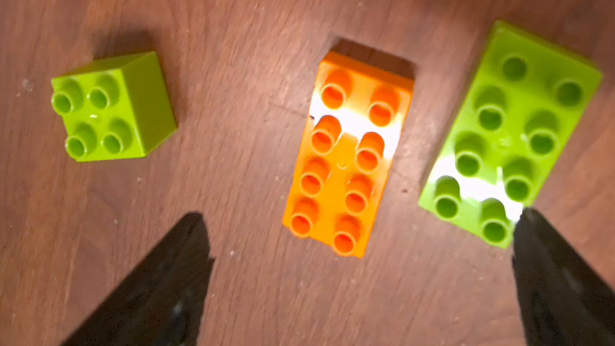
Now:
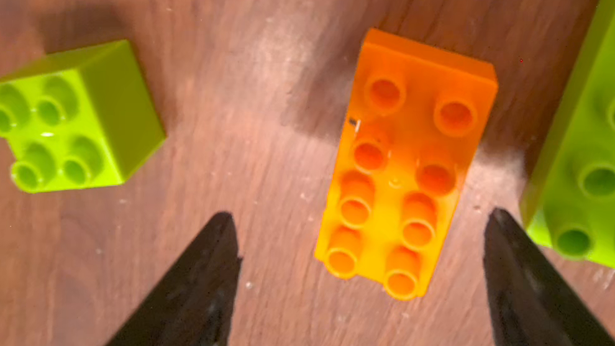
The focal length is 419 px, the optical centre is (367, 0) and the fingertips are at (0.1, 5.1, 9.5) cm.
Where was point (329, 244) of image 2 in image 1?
[293, 211]
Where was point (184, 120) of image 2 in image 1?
[192, 115]
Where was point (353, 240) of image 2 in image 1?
[310, 208]
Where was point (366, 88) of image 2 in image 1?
[321, 92]
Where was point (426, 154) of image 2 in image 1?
[361, 142]
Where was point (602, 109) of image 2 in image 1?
[472, 115]
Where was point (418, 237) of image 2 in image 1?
[355, 205]
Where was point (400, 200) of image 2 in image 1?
[344, 178]
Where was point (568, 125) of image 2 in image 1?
[453, 126]
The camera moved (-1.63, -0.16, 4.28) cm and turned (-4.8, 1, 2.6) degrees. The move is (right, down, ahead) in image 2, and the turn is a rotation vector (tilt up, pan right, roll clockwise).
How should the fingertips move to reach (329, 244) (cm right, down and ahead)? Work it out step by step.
Match in image 1: (293, 211)
Lens distortion: small
With the camera's turn undone = (293, 211) rotated by (4.8, -1, -2.6) degrees = (297, 172)
Shift in y = 172 - 244 = -72 px
Pixels from centre = 172 - 0 = 172 px
Depth = (focal length · move down - pixels from centre · move ahead) / shift = (419 · (-0.16) - 172 · 4.28) / (-72) = (-67.04 - 736.16) / (-72) = -803.2 / (-72) = 11.2 cm
Right of the camera ≈ -1.0 cm
Down from the camera ≈ 6.1 cm
Offset = (right, down, depth) - fingertips = (-1.0, 6.1, 11.2) - (0.1, 5.1, 9.5) = (-1.1, 1.0, 1.7) cm
Is that point where the fingertips would close? maybe
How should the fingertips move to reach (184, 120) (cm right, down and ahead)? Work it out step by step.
Match in image 1: (192, 115)
Lens distortion: small, but non-square pixels can throw off triangulation
Depth ≈ 12.3 cm
Right of the camera ≈ -5.4 cm
Down from the camera ≈ 3.3 cm
Offset = (right, down, depth) - fingertips = (-5.4, 3.3, 12.3) - (0.1, 5.1, 9.5) = (-5.5, -1.8, 2.8) cm
Is that point where the fingertips would close? no
